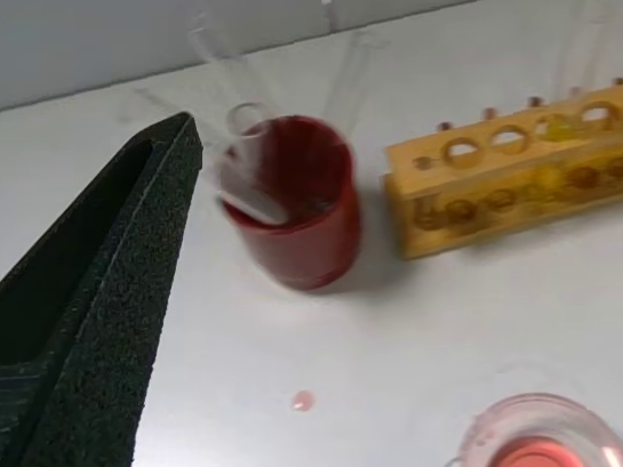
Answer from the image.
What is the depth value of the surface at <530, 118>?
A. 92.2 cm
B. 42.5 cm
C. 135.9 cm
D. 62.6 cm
B
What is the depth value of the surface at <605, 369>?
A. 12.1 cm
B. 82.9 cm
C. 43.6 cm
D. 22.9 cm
C
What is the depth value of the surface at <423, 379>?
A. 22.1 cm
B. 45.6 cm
B
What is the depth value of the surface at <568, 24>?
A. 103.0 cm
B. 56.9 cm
B
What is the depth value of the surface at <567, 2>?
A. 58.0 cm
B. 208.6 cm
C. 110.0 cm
A
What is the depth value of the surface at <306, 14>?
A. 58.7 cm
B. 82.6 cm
A
